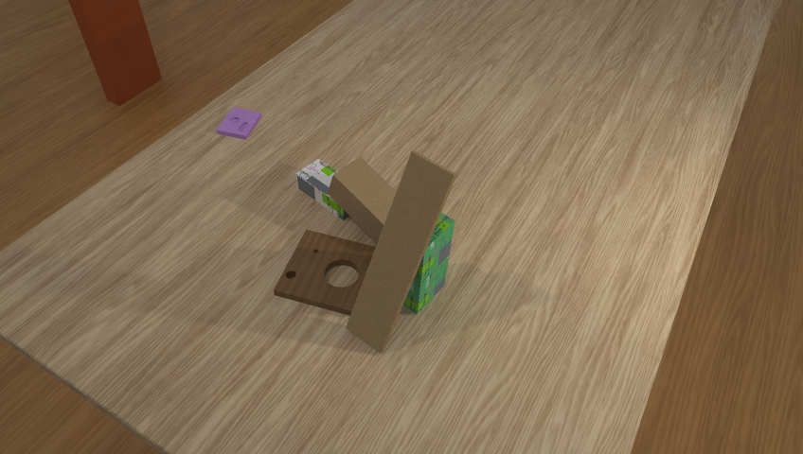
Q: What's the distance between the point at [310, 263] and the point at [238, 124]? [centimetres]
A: About 34.0 centimetres
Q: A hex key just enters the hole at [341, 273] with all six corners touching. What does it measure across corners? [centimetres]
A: About 4.8 centimetres
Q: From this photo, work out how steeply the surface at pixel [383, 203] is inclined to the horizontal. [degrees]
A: About 18 degrees
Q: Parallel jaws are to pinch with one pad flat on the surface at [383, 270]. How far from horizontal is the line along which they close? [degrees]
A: About 28 degrees
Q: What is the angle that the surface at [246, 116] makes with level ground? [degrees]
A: About 0 degrees
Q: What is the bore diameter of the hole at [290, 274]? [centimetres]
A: About 1.4 centimetres
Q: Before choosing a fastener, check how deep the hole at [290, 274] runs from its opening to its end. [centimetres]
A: About 1.1 centimetres
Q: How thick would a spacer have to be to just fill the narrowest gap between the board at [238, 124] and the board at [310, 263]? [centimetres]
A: About 24.5 centimetres
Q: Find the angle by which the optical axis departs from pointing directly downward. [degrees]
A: About 42 degrees
